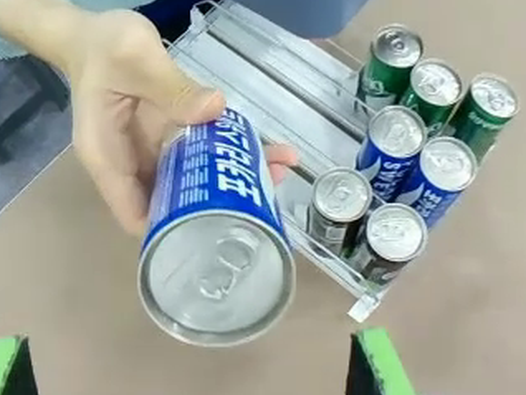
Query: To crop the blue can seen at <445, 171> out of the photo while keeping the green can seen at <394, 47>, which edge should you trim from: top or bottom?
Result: bottom
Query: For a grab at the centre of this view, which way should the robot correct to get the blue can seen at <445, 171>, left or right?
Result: right
